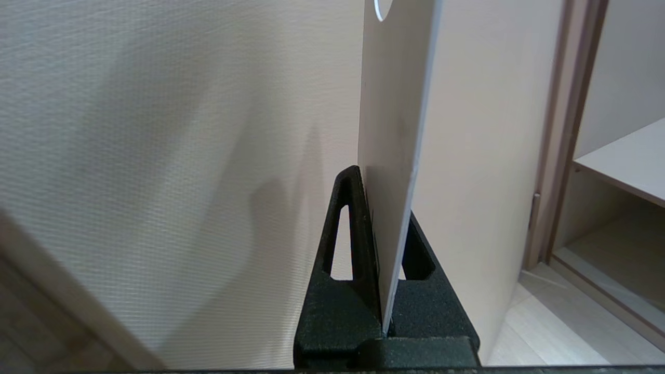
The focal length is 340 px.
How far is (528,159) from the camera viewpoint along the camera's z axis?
72.6 centimetres

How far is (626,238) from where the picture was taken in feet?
3.246

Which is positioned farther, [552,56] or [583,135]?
[583,135]

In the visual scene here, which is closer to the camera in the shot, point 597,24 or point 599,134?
point 597,24

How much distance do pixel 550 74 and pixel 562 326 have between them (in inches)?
26.82

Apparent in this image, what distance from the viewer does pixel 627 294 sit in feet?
2.885

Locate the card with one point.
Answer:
(395, 130)

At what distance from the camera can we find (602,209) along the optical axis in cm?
99.1

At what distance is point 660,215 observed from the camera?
101.9cm

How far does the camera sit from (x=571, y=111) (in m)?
0.740

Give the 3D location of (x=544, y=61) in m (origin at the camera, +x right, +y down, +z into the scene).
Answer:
(0.411, -0.248, 0.638)

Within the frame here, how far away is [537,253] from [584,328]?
22.5 cm

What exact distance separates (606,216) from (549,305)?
1.097 feet

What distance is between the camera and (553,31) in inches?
24.55

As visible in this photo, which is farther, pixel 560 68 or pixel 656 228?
pixel 656 228

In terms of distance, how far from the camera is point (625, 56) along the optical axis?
2.300 ft

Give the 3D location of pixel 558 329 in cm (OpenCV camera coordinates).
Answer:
(63.0, 37.7, 91.8)

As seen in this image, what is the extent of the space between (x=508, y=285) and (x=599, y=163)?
0.372 meters
